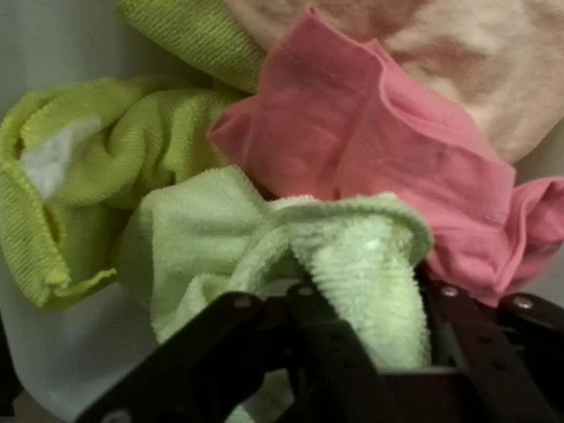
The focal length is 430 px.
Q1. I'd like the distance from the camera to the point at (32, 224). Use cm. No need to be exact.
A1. 16 cm

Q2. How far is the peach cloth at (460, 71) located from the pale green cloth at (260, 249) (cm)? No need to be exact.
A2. 10 cm

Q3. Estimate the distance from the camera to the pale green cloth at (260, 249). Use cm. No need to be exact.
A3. 13 cm

